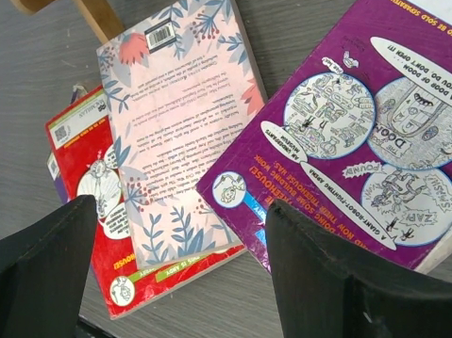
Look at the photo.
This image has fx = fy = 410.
Based on this wrist cam shot, is the red book at <90, 158> left of where the TCP is now? Yes or no? yes
can u tell if the purple paperback book at <412, 128> is left or right of gripper right
Tell me how far the end effector's fingertips are from the pale floral book at <178, 72>. Use cm. Just the number. 18.9
How far should I advance the hand so its fingertips are level with the purple paperback book at <412, 128> (cm)? Just the number. 6.4
